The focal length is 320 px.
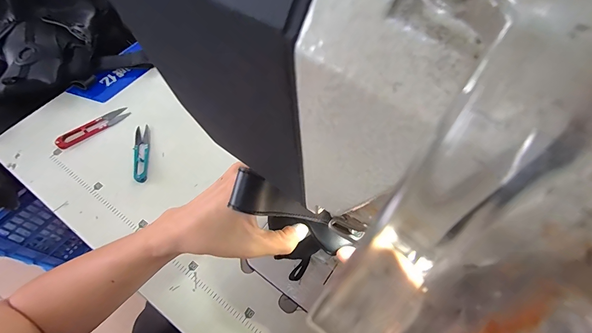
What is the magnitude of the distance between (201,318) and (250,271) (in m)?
0.08

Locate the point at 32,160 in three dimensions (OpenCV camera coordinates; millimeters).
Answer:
(-411, -9, 498)

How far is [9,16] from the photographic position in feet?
1.89

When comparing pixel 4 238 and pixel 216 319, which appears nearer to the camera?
pixel 216 319

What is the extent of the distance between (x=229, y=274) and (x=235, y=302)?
0.118 feet

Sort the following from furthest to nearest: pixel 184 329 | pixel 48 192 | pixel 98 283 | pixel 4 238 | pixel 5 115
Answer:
pixel 4 238, pixel 5 115, pixel 48 192, pixel 184 329, pixel 98 283

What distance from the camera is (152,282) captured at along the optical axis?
0.42 meters

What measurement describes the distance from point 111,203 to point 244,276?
232mm

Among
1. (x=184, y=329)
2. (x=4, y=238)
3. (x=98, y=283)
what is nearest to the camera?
(x=98, y=283)

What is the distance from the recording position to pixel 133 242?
11.52 inches

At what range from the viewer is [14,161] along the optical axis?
496 mm

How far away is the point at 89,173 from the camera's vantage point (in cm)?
49.4

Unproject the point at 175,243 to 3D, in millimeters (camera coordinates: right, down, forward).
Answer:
(-103, 66, 272)

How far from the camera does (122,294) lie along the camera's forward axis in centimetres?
32.1

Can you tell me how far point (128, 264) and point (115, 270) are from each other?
1.6 cm

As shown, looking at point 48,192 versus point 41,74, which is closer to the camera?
point 48,192

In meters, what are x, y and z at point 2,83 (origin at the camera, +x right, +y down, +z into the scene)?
(-0.481, -0.136, 0.524)

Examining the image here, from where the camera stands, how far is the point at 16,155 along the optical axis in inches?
19.71

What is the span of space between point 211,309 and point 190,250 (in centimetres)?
18.2

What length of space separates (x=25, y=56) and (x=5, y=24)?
0.09m

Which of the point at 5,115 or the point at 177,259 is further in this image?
the point at 5,115

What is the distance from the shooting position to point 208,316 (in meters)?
0.41

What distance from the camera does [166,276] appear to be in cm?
42.5
